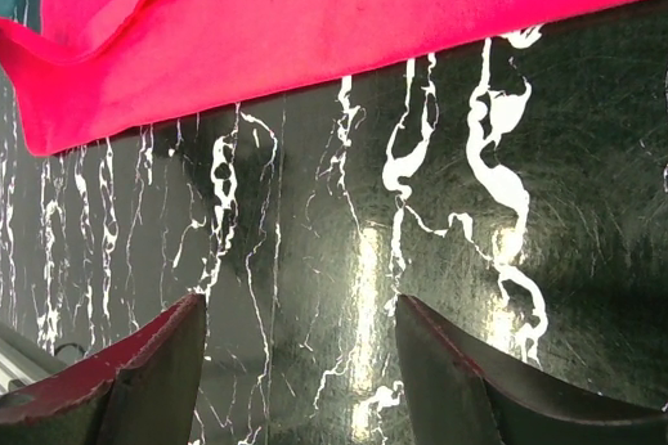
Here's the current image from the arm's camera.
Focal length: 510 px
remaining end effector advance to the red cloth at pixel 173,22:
0.25 m
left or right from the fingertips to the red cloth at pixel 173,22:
left
